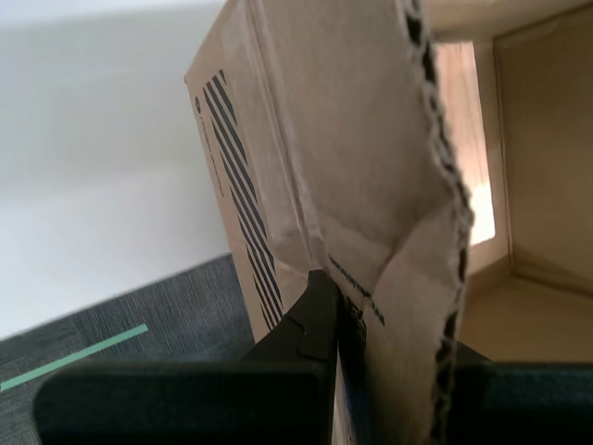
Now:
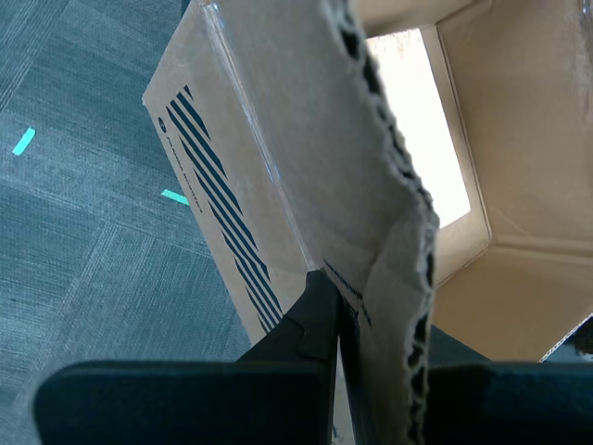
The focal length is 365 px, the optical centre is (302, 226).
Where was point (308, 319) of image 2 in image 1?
on the gripper
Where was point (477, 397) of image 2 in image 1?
on the gripper
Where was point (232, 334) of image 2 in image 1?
hidden
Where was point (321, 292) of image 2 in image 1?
on the gripper
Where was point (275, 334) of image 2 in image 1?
on the gripper
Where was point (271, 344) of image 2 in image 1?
on the gripper
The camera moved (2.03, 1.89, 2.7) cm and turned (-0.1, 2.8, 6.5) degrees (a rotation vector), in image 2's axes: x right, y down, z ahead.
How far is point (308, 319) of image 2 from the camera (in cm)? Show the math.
In image 1: it moves with the camera, so can't triangulate
Depth by eye ≈ 7.1 cm
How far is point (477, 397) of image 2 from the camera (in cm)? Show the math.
In image 1: it moves with the camera, so can't triangulate
Depth by eye ≈ 3.7 cm
